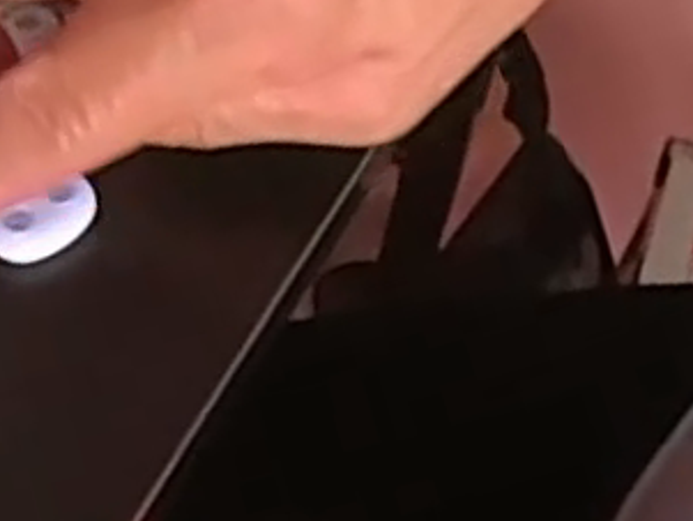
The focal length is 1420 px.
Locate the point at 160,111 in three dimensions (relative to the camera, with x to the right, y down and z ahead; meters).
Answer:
(-0.031, -0.024, 0.234)

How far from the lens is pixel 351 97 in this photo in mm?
251

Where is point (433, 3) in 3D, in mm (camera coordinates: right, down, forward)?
(14, -43, 243)

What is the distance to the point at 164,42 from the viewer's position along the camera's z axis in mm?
224

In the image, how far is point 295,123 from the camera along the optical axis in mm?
255

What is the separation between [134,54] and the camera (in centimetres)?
22.5

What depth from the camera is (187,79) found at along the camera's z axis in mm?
229

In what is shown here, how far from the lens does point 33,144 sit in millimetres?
233

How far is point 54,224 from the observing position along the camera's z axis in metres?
0.256

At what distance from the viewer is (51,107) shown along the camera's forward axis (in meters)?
0.230

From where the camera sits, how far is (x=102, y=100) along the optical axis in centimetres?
22.9

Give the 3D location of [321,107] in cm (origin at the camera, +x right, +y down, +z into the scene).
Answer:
(-0.5, -2.7, 25.1)
